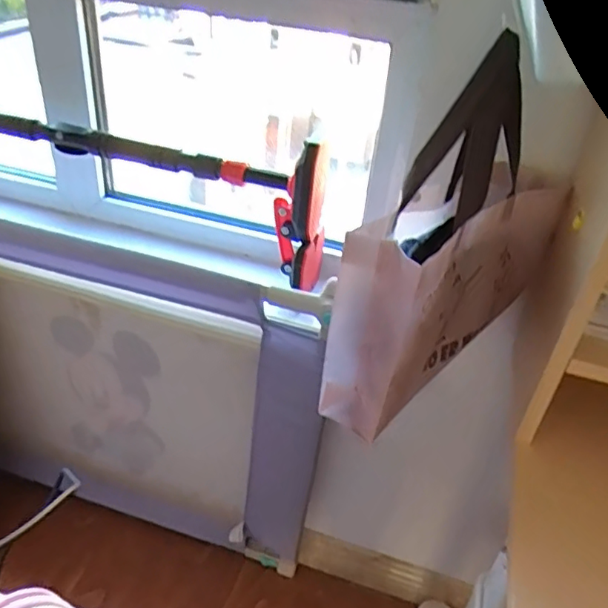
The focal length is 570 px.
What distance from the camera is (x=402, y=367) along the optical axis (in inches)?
19.79

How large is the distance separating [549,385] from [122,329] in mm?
660

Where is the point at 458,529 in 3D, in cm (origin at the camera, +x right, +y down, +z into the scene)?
(27.4, 39.9, 100.7)

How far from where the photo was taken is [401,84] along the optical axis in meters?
0.786

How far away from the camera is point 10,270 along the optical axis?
92.1cm

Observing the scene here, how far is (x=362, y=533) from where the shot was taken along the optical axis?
3.565 ft

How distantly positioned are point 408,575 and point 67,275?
82.3 cm

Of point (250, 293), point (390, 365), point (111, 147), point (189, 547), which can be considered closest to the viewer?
point (390, 365)

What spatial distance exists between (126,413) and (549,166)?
0.832m

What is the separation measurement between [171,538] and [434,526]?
533 millimetres

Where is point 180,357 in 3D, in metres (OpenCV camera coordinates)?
(-0.205, 0.088, 0.943)

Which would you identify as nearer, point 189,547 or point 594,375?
point 594,375

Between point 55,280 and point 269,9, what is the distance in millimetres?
732

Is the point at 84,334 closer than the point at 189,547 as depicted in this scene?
Yes

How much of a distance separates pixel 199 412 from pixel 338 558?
41.7cm

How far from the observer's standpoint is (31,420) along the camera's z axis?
115.1 centimetres

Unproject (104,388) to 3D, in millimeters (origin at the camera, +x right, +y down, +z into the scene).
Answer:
(-369, 155, 1049)

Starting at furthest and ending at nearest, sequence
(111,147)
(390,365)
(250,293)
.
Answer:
(111,147), (250,293), (390,365)

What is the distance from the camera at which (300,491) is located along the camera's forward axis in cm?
103.0

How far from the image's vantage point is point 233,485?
1.080 metres

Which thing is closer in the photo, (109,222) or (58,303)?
(58,303)

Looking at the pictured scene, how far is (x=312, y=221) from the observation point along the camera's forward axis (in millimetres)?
818

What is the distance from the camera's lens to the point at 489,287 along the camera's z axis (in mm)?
616
